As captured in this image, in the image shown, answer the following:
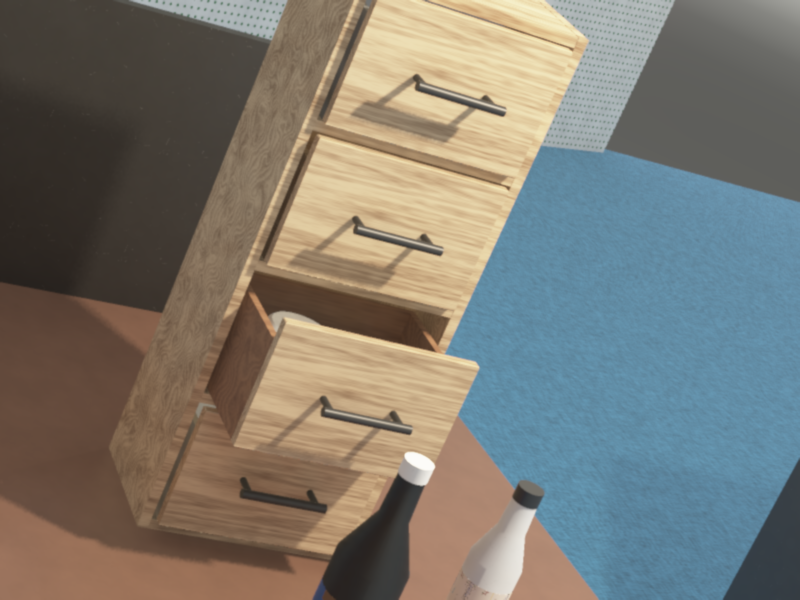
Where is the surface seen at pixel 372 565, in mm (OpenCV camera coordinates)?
(-26, 249, 1830)

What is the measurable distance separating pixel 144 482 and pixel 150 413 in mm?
80

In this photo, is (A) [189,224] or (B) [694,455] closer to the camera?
(A) [189,224]

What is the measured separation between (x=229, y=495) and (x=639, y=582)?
2.131 meters

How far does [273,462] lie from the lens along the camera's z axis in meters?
2.132

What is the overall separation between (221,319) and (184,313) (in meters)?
0.111

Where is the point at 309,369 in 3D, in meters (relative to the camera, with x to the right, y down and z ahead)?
(-0.092, 0.070, 1.974)

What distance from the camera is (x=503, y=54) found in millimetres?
1985

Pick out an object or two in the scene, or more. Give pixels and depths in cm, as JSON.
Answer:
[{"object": "bottle", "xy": [499, 550], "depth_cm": 205.7}]

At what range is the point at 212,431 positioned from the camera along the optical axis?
82.21 inches

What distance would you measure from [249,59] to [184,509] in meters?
0.679

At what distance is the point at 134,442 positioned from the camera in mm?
2194

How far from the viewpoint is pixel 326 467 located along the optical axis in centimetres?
215.8

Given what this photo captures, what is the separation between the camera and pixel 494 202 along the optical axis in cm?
206.5

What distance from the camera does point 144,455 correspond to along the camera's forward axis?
2.157m

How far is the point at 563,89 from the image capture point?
204.1cm

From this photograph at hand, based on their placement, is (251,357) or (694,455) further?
(694,455)

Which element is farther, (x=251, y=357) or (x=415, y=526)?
(x=415, y=526)
